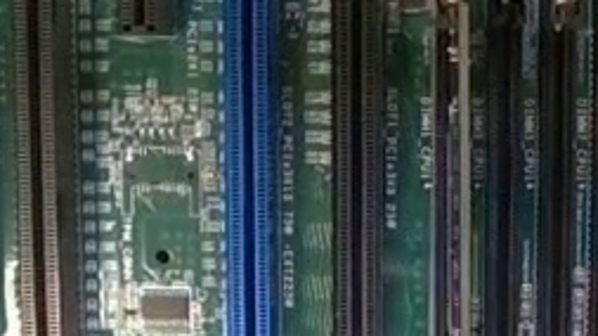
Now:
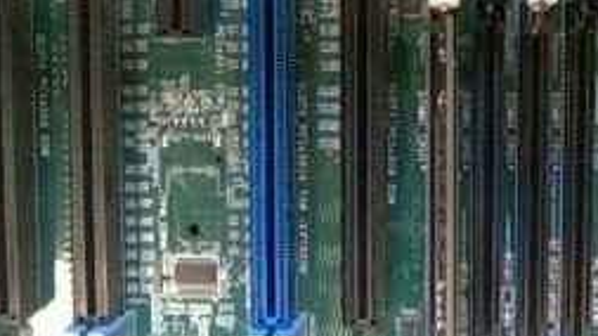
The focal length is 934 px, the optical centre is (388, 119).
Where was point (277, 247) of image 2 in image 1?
[258, 276]
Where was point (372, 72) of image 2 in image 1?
[368, 74]
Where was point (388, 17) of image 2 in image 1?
[387, 11]
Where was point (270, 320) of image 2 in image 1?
out of view
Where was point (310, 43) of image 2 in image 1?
[297, 42]
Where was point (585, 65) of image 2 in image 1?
out of view
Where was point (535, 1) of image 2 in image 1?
out of view
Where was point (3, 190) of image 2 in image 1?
out of view
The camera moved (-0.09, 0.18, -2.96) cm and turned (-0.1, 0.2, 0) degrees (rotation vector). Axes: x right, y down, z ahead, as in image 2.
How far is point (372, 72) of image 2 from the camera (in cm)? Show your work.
Same point in image 1: (368, 74)
Lens distortion: small
Without the rotation = (368, 74) rotated by (0.1, -0.2, 0) degrees = (365, 72)
Shift in x = 365 - 372 = -7 px, too small to triangulate
Depth: about 20.9 cm
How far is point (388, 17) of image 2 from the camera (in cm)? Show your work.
Same point in image 1: (387, 11)
Lens distortion: small
Without the rotation = (387, 11) rotated by (0.1, -0.2, 0) degrees = (384, 9)
Shift in y = 9 - 17 = -8 px, too small to triangulate
Depth: about 21.2 cm
